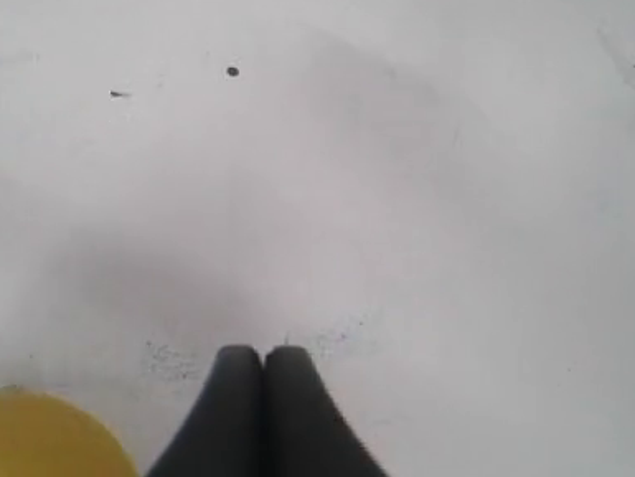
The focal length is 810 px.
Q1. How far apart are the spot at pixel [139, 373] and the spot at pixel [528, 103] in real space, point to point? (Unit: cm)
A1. It comes to 19.5 centimeters.

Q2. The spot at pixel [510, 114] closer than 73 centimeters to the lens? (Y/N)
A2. Y

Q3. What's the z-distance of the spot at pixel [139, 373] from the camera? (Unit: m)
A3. The spot at pixel [139, 373] sits about 0.221 meters away.

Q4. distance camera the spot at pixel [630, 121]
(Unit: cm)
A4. Estimated at 34.8 centimeters.

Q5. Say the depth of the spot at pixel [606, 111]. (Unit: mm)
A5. Maybe 346 millimeters.

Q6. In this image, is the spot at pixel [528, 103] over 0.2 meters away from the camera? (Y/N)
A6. Y

